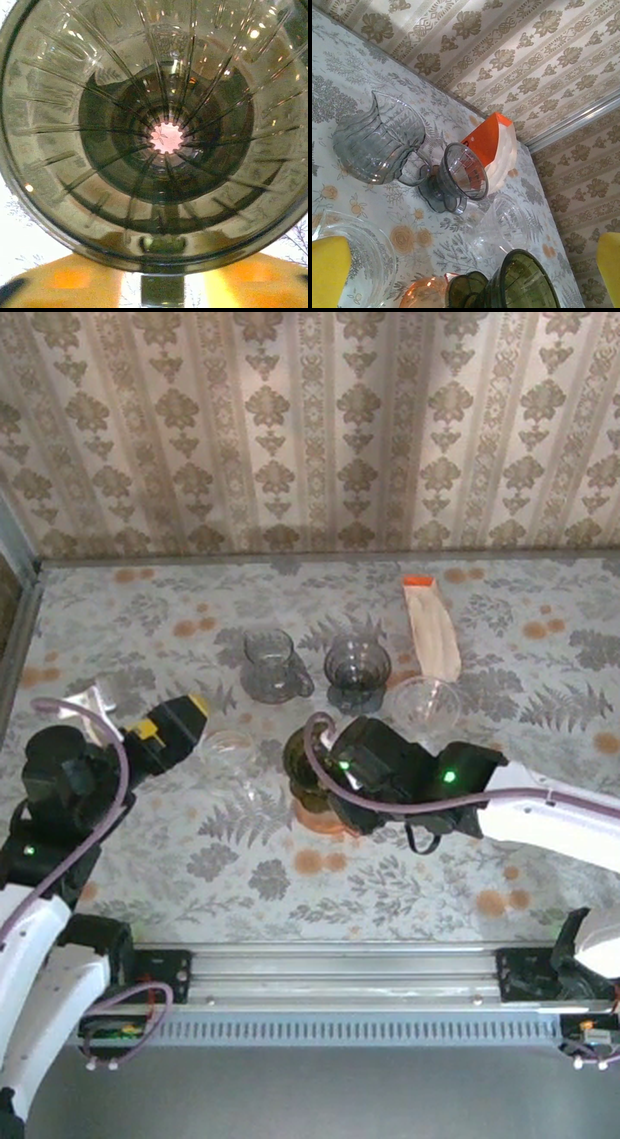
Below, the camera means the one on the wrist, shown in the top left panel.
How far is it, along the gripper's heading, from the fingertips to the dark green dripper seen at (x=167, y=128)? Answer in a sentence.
The forward distance from the fingertips along the tool axis to the dark green dripper seen at (x=167, y=128) is 0.123 meters.
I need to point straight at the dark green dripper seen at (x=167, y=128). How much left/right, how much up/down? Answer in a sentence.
Getting the TCP in line with the dark green dripper seen at (x=167, y=128) takes 0.006 meters right and 0.004 meters up.
